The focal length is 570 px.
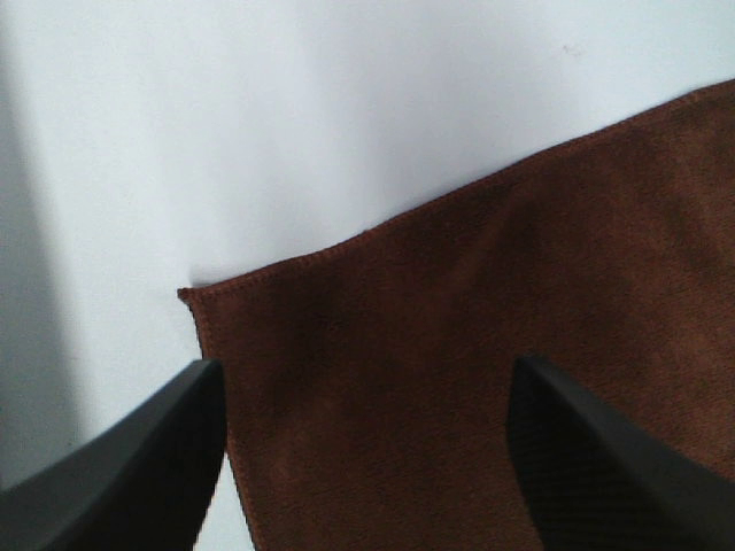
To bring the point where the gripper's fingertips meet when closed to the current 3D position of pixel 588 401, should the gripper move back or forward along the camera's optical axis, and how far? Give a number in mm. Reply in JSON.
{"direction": "back", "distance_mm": 23}

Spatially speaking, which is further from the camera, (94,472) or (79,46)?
(79,46)

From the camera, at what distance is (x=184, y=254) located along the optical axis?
216mm

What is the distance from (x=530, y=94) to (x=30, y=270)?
20.1 centimetres

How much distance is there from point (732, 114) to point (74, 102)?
0.819ft

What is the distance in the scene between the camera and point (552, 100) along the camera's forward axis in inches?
8.47

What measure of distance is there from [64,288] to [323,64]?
13.0cm

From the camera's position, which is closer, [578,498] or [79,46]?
[578,498]

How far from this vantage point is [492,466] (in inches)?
8.07

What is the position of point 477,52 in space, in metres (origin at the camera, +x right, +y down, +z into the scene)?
(0.043, -0.076, 0.218)

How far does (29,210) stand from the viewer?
21.9 cm

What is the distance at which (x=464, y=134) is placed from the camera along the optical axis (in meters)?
0.215

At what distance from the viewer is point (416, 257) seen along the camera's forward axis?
8.34 inches

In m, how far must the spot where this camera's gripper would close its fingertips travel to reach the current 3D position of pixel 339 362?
0.090

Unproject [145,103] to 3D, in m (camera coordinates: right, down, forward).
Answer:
(-0.085, -0.057, 0.221)

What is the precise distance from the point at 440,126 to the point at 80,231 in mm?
143

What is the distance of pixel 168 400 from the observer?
0.318ft

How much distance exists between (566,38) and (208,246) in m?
0.157

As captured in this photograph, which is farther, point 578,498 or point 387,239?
point 387,239

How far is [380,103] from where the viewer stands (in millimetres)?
217

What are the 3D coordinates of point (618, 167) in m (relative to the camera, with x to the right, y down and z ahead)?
(0.094, -0.031, 0.213)

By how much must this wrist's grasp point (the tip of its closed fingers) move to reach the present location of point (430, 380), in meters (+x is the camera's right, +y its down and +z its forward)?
(0.024, 0.016, 0.087)

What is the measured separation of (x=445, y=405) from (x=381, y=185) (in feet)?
0.278

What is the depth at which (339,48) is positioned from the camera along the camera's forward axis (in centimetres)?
22.0

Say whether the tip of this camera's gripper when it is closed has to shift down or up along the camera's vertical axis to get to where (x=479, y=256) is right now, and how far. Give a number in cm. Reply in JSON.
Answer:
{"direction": "up", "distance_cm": 3.0}
